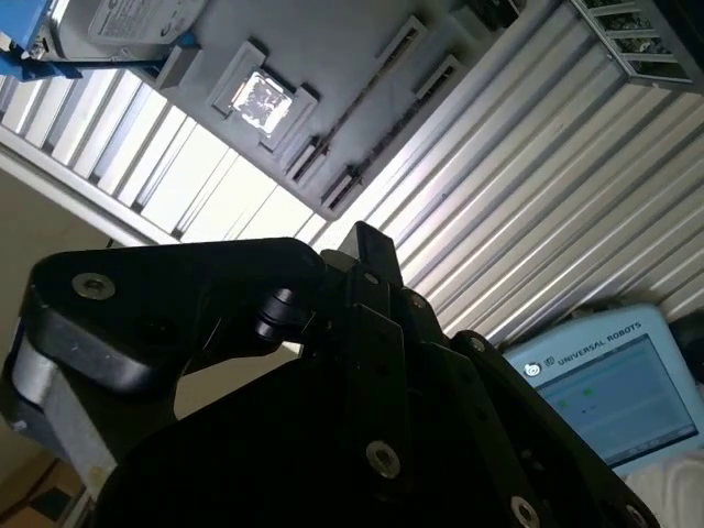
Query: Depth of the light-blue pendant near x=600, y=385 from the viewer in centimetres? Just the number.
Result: 42.7
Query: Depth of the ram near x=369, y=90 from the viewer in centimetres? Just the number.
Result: 32.1
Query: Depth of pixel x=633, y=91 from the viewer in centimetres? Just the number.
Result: 33.2
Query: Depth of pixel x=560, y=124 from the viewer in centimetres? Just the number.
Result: 34.3
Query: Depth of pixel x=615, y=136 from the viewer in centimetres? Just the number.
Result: 34.8
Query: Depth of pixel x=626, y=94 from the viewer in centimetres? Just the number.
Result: 33.3
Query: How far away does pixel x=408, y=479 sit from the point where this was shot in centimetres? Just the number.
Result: 6.2
